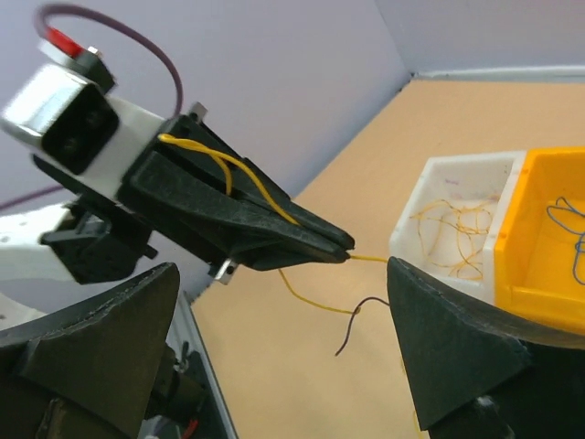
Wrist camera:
For point (82,371) versus point (303,325), closer to the camera is point (82,371).
Comparing point (179,192) with point (364,349), the nearer to the camera is point (179,192).
Point (371,84) has a depth from the camera of 83.0 cm.
Along the camera's viewing axis, point (496,177) is 44.6 cm out.
Measured from the camera, point (356,296) is 51.7 cm away.
The 3D distance between point (371,84) and point (356,296) comes to 53.4 cm.
